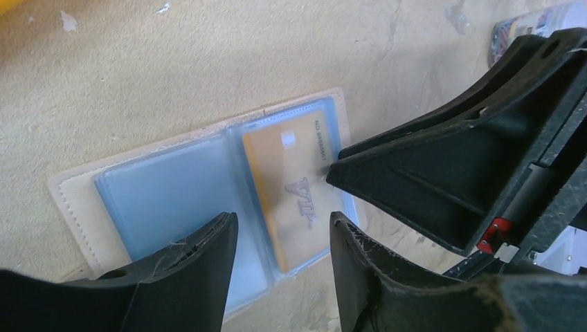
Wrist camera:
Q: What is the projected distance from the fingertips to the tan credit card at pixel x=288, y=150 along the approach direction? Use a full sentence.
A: For the fingertips to be even with the tan credit card at pixel x=288, y=150, the arm must advance 4.5 centimetres.
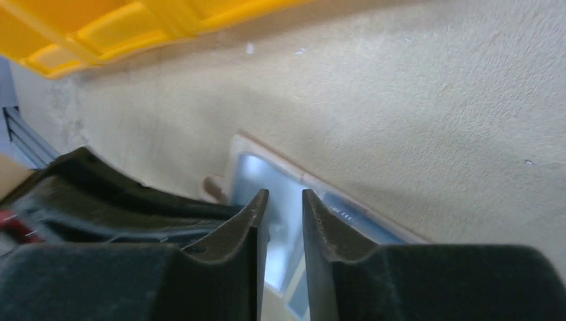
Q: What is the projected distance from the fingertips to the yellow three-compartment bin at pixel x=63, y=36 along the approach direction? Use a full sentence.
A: For the fingertips to be even with the yellow three-compartment bin at pixel x=63, y=36, the arm must advance 11.8 centimetres.
